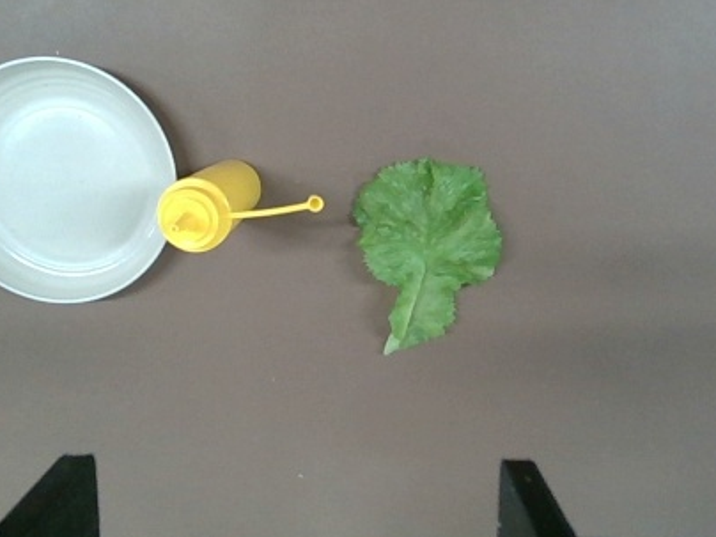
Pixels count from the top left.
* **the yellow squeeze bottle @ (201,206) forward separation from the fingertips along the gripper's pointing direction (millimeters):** 261
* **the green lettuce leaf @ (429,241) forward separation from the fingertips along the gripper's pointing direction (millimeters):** 400
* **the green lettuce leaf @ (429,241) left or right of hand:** right
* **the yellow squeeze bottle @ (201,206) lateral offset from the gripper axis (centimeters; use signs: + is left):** 8
